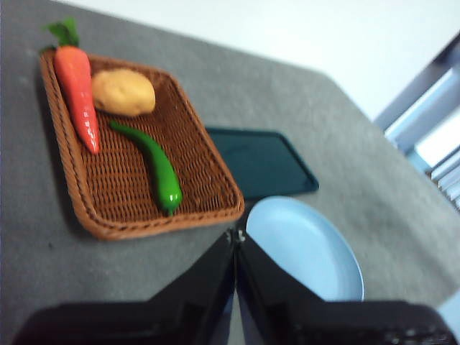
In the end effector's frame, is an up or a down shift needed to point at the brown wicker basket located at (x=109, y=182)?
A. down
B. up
A
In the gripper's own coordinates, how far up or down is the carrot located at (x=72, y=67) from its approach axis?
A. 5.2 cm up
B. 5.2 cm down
A
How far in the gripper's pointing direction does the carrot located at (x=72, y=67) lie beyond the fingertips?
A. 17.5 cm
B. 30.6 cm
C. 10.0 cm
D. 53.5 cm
B
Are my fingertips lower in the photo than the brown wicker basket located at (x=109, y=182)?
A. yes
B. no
A
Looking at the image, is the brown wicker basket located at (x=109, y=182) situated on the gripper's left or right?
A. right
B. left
B
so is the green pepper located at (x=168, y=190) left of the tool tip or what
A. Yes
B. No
A
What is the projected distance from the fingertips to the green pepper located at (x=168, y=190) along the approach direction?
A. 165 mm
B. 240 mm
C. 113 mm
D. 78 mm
B
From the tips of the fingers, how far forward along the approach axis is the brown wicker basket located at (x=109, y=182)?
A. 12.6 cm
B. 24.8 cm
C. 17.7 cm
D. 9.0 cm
B
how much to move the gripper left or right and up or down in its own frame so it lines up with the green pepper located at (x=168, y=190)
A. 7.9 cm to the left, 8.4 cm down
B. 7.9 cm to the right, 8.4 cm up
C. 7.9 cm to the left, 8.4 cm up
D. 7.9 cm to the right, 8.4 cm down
A
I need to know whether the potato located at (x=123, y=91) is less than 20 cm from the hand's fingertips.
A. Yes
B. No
B
